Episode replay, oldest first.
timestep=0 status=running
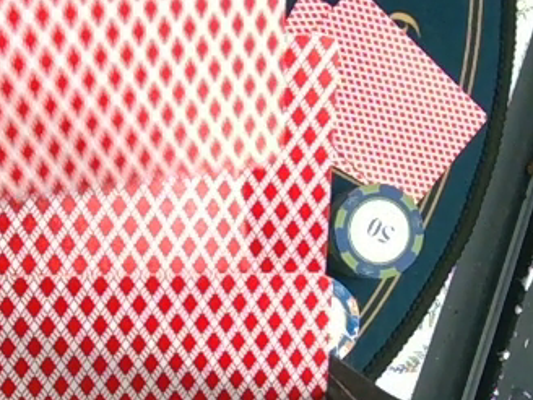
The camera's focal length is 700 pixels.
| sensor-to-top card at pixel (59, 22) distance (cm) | 9.5 |
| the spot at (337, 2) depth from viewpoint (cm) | 33.4 |
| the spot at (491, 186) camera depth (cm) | 36.0 |
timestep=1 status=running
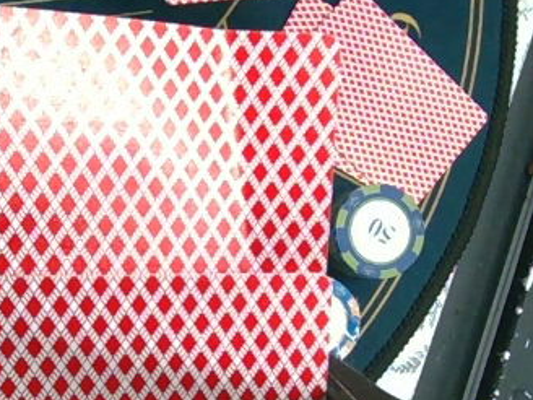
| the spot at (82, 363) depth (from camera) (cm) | 10.1 |
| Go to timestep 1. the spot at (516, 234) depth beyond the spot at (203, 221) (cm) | 25.5 |
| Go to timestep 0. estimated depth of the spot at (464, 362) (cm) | 35.1 |
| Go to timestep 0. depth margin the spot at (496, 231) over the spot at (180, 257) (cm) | 25.4 |
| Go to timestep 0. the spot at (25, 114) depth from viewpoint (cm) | 9.6 |
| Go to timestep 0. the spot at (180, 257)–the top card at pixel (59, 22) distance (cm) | 3.9 |
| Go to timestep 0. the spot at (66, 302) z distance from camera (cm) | 10.1 |
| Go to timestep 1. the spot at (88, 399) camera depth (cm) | 10.1 |
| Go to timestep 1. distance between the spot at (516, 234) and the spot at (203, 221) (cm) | 28.6 |
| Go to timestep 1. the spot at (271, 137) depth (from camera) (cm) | 11.4 |
